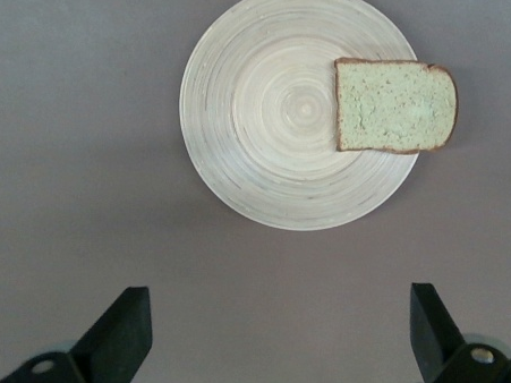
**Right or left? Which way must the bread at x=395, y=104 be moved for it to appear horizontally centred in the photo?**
Left.

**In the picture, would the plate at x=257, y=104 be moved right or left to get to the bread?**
Right.

